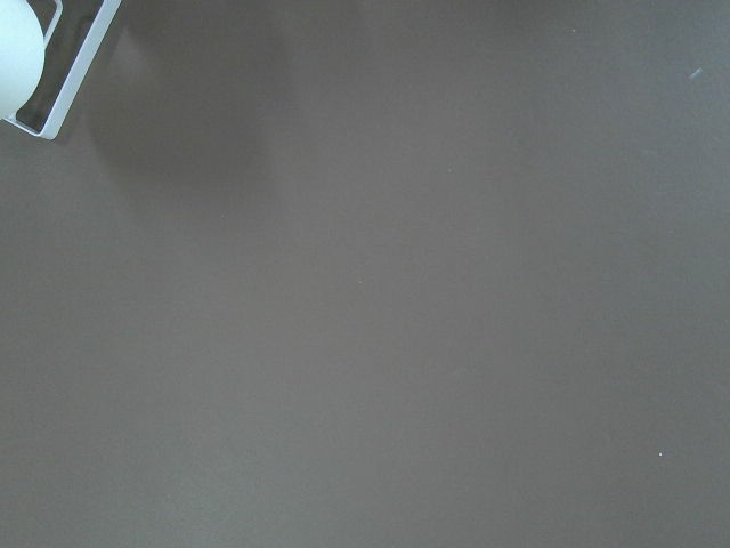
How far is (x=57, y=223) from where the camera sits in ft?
1.187

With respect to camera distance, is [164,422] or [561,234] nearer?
[561,234]

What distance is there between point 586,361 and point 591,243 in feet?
0.255

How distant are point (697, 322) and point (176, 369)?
349mm

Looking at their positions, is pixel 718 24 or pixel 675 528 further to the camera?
pixel 675 528

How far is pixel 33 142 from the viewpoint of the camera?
14.12 inches

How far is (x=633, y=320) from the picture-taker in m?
0.348

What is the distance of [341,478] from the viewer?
0.365m

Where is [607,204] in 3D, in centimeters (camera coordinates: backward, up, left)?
(-34.3, 4.7, -15.6)

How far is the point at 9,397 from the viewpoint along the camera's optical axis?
1.222 ft

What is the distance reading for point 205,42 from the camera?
349mm

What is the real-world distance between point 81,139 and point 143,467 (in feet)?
0.752

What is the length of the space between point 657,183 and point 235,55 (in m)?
0.286

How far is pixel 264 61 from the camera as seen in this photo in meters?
0.348

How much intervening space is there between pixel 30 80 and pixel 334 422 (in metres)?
0.268

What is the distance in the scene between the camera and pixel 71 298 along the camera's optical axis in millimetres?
365

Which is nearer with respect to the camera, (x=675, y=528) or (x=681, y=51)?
(x=681, y=51)

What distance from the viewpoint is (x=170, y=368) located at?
365mm

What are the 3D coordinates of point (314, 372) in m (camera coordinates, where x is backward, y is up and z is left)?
(-0.361, -0.065, 0.035)

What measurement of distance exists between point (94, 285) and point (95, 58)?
152 mm

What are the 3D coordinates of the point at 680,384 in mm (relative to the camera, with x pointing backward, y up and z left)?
(-349, -71, -207)
